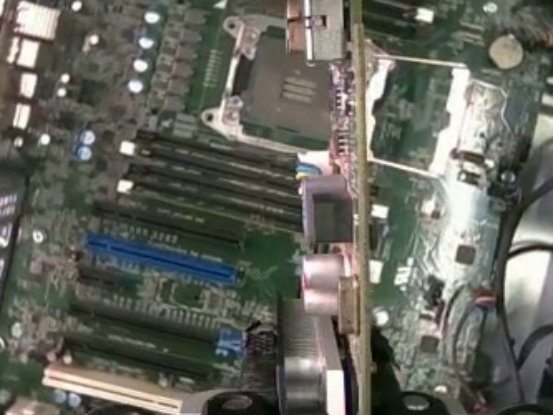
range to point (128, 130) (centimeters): 38.4
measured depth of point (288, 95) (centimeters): 37.9
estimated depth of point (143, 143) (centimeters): 37.9
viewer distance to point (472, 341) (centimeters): 39.8
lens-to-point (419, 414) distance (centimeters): 10.7
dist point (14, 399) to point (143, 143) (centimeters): 17.4
